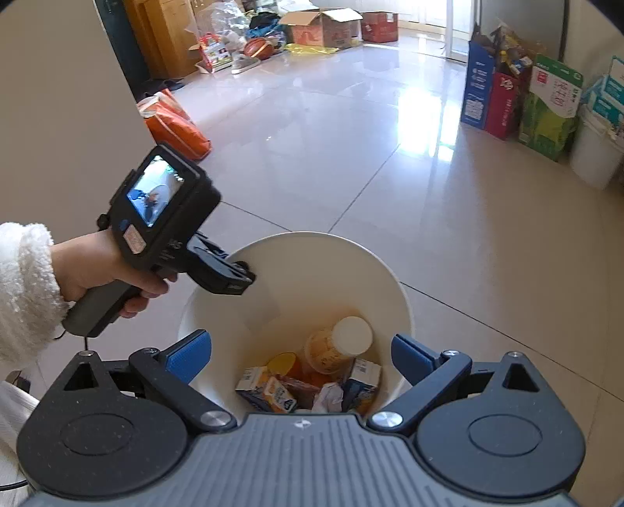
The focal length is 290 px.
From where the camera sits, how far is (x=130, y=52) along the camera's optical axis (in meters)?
1.665

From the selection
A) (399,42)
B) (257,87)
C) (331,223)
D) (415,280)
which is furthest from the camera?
(399,42)

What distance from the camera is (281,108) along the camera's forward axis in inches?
41.01

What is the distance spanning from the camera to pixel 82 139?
0.616m

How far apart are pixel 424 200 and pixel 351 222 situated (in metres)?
0.200

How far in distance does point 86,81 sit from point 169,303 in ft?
2.305

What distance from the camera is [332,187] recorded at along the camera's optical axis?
0.723 m

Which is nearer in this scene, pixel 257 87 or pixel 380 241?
pixel 380 241

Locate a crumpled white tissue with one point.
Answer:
[327, 397]

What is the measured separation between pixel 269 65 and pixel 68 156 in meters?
1.389

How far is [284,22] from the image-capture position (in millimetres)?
1454

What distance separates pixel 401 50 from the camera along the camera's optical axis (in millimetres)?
1521

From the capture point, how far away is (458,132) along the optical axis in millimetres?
817

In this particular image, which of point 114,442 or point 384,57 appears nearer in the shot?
point 114,442

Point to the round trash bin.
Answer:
(312,273)

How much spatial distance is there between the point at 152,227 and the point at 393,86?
129.0 centimetres

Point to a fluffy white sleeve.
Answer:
(23, 288)

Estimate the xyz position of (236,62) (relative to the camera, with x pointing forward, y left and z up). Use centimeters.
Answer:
(157.0, 44.2, 135.9)

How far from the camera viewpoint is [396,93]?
102.8cm

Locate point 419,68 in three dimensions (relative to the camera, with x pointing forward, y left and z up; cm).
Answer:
(124.8, -65.4, 109.5)
